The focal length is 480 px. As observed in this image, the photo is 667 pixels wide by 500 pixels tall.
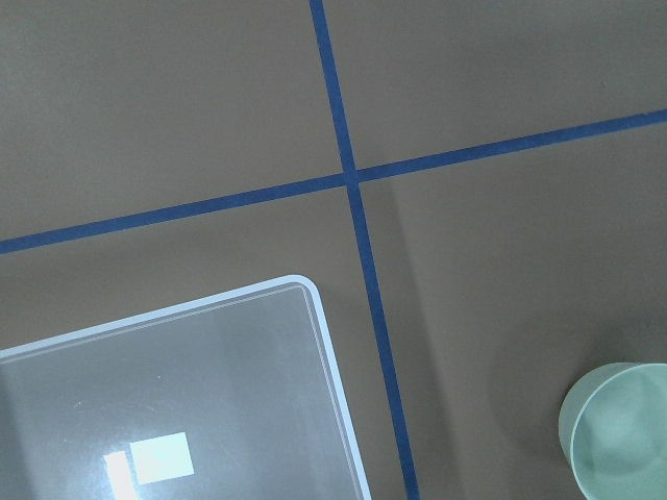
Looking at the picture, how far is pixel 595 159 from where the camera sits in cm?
37.1

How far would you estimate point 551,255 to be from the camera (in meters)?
0.376

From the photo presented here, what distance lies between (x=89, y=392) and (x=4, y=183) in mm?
172

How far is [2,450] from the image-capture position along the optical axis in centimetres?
37.6

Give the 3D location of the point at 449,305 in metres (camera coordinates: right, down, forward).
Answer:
(0.090, 0.041, 0.377)

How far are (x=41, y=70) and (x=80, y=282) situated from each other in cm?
16.2

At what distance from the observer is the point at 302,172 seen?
36.9 centimetres

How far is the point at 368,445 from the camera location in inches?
15.04

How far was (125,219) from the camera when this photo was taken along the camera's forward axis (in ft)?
1.208

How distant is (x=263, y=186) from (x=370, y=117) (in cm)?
9.7

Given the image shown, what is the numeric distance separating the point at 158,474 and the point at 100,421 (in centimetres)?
6.2

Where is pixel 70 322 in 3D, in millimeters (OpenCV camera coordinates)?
(-203, 54, 372)

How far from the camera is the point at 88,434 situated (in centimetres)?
37.7

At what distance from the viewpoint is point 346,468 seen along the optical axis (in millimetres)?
381

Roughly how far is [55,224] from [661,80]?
475 millimetres

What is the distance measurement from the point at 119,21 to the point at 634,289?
17.44 inches

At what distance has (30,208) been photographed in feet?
1.205

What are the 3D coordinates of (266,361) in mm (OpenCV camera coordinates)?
(-53, 85, 376)
